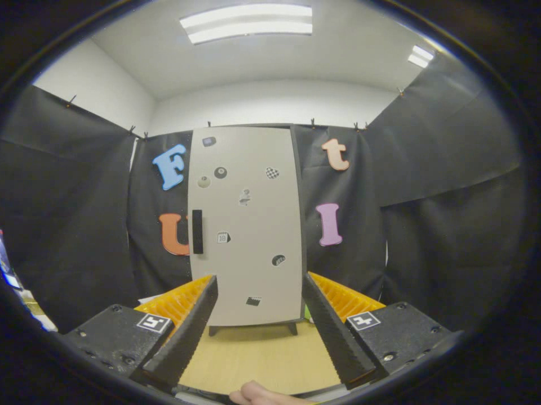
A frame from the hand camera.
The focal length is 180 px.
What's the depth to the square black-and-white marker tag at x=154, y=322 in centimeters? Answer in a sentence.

The depth of the square black-and-white marker tag at x=154, y=322 is 6 cm.

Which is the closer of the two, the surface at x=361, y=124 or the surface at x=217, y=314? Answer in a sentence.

From the camera's viewpoint, the closer of the surface at x=361, y=124 and the surface at x=217, y=314 is the surface at x=217, y=314.

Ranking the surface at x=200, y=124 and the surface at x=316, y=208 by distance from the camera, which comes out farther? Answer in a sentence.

Looking at the surface at x=200, y=124 and the surface at x=316, y=208, the one further back is the surface at x=200, y=124.

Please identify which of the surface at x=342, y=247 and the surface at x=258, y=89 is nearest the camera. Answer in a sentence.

Measured from the camera, the closer of the surface at x=342, y=247 and the surface at x=258, y=89 is the surface at x=342, y=247.

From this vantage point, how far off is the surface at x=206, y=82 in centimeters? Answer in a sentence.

From the viewpoint of this photo, the surface at x=206, y=82 is 189 cm away.

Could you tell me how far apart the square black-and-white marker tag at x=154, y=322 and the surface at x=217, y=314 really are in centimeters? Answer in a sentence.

The vector from the square black-and-white marker tag at x=154, y=322 to the surface at x=217, y=314 has a length of 60 cm.

